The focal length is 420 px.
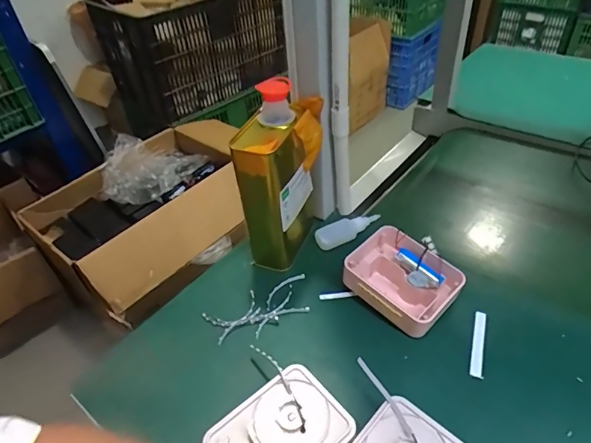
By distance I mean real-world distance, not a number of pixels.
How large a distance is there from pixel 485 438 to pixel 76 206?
141.1cm

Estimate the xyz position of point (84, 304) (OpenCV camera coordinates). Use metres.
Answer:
(-0.737, 0.289, 1.485)

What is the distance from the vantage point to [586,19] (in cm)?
219.1

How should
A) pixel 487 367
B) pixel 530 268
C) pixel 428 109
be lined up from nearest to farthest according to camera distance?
pixel 487 367
pixel 530 268
pixel 428 109

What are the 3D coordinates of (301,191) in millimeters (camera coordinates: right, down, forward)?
(8, -40, 580)

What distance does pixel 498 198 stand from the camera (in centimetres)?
84.0

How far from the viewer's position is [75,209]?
1423mm

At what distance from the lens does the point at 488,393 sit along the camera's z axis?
0.457 m

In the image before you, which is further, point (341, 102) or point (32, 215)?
point (32, 215)

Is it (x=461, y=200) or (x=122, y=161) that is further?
(x=122, y=161)

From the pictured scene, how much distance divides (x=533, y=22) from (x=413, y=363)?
97.24 inches

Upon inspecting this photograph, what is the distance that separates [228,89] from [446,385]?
5.033 feet

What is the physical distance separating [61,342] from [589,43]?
278.6cm

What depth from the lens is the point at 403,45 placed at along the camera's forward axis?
212.5 centimetres

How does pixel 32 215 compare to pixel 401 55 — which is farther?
pixel 401 55

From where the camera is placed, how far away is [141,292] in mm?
1240

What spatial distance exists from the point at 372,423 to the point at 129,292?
1.082m

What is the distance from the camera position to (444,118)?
91.6cm

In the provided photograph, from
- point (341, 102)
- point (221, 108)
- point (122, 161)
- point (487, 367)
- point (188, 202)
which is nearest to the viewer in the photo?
point (487, 367)

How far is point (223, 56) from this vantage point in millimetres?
1629

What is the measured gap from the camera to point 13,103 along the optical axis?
1.215 metres

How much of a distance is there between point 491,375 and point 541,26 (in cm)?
245.5

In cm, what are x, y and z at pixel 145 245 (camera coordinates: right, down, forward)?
(-45.1, 7.3, 127.6)
